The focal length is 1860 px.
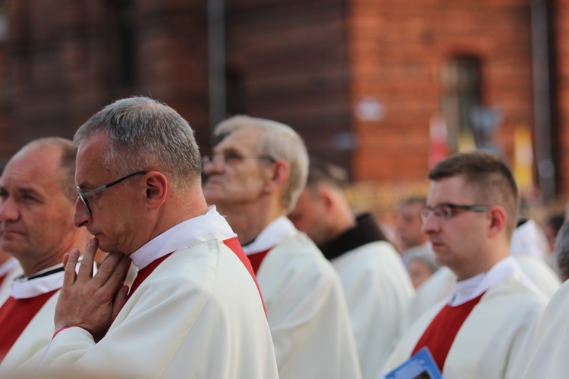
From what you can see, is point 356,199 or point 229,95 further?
point 229,95

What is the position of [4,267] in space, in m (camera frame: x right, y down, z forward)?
(-1.85, 0.52, 12.28)

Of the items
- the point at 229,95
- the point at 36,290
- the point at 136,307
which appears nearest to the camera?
the point at 136,307

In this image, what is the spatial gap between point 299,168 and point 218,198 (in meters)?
0.62

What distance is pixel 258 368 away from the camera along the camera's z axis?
538 centimetres

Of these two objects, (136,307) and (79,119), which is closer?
(136,307)

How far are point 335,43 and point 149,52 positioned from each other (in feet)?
26.2

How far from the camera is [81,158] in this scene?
18.6ft

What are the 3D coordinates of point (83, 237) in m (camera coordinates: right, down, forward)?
(-0.88, 0.21, 8.11)

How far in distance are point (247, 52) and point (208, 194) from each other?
3333 cm

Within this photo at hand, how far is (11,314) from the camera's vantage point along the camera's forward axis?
7668 millimetres

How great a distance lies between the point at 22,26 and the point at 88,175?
49.2 metres

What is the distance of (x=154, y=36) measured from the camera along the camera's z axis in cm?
4475

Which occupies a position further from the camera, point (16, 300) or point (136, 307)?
point (16, 300)

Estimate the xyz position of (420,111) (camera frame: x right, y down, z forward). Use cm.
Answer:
(293, -169, 3997)

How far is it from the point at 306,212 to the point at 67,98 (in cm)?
3913

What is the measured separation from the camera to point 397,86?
39.4m

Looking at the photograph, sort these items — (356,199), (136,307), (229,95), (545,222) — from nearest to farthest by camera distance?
(136,307)
(545,222)
(356,199)
(229,95)

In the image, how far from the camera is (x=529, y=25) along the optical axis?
42.7 metres

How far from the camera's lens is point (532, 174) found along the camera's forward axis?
42406 millimetres

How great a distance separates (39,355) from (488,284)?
2.89m

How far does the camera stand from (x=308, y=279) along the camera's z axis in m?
8.82

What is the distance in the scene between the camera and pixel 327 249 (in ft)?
40.2
